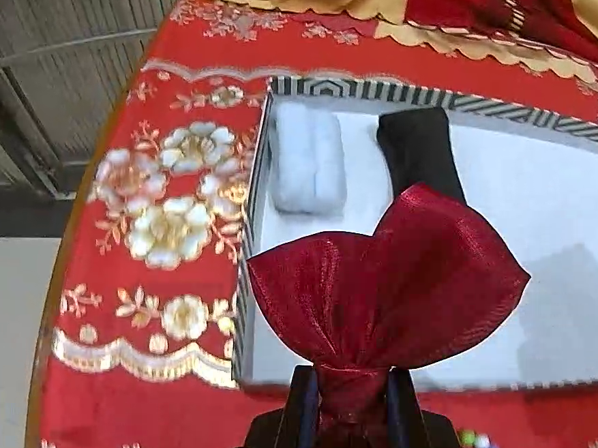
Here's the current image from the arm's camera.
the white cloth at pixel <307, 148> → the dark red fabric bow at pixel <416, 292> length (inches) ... 7.3
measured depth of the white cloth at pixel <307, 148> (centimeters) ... 26.8
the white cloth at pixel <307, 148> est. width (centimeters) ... 4.8
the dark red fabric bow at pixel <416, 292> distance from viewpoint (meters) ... 0.114
